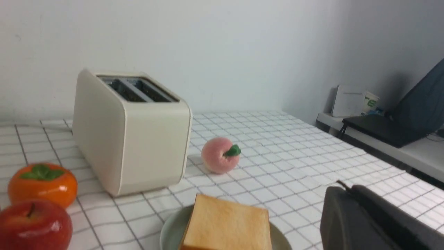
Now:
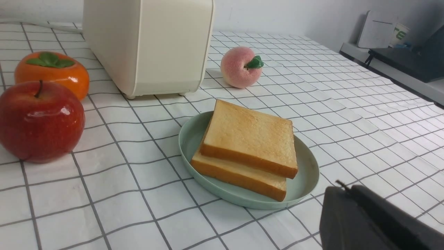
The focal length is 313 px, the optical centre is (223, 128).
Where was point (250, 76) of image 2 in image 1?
[228, 164]
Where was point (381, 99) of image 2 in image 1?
[355, 172]
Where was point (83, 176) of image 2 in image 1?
out of view
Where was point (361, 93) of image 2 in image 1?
[336, 167]
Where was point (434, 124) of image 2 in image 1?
[406, 194]
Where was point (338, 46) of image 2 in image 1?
[314, 116]
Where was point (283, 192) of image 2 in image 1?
out of view
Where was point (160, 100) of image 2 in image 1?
[144, 195]
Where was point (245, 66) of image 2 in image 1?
[224, 155]
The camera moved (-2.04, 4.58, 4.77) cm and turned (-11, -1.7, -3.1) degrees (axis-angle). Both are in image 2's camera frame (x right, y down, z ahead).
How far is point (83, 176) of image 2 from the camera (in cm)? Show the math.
Same point in image 1: out of view, so can't triangulate
Estimated depth ≈ 31.9 cm
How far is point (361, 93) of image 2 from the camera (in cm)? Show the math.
Same point in image 1: (336, 167)
Lens distortion: small
Corrected for the turn = (336, 167) rotated by (11, 1.7, 3.1) degrees = (345, 113)
Shift in y = 113 - 93 = 20 px
Pixels from centre = 113 - 128 = -15 px
Depth = (focal length * move down - pixels from centre * move ahead) / shift = (313 * 4.58 - (-15) * 4.77) / 20 = (1433.54 - (-71.55)) / 20 = 1505.09 / 20 = 75.3 cm
